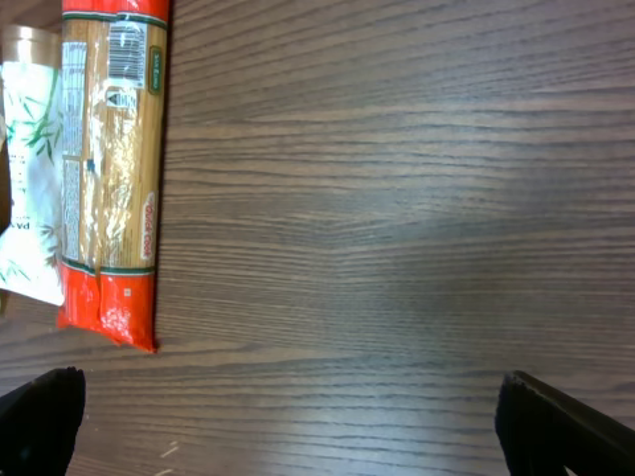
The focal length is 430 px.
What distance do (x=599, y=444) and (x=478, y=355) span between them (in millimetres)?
218

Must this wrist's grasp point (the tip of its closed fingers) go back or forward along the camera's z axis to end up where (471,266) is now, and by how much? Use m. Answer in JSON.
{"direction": "forward", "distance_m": 0.176}

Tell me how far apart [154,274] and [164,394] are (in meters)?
0.101

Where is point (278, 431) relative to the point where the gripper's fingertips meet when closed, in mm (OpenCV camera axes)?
(-22, 110, 223)

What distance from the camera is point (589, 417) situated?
0.073 metres

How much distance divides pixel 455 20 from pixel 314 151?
0.377ft

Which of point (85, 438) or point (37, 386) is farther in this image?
point (85, 438)

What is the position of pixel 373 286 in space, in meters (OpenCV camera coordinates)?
(0.037, 0.032, 0.288)

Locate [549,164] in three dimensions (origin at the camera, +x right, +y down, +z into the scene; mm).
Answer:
(132, -42, 254)

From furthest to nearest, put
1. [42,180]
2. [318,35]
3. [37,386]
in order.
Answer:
[42,180] > [318,35] > [37,386]

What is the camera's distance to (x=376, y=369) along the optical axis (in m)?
0.293

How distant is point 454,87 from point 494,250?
0.332ft

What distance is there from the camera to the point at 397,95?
273 mm

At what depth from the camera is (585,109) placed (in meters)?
0.247

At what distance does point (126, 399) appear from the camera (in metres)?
0.357

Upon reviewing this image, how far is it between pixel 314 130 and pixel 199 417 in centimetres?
24.0

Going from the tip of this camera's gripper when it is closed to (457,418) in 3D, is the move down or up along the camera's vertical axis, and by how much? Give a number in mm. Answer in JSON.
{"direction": "down", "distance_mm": 81}

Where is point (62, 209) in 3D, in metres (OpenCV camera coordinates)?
(-0.196, -0.022, 0.316)

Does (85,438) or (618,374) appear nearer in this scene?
(618,374)

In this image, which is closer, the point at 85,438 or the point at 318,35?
the point at 318,35

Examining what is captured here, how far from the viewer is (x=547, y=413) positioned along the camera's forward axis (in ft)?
0.261

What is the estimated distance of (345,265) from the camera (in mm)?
292

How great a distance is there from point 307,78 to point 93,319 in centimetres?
23.8

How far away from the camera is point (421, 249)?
10.93 inches

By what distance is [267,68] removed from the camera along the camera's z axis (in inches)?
11.58

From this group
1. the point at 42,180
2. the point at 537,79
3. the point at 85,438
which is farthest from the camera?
the point at 85,438

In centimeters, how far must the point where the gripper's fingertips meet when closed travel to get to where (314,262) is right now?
20.4
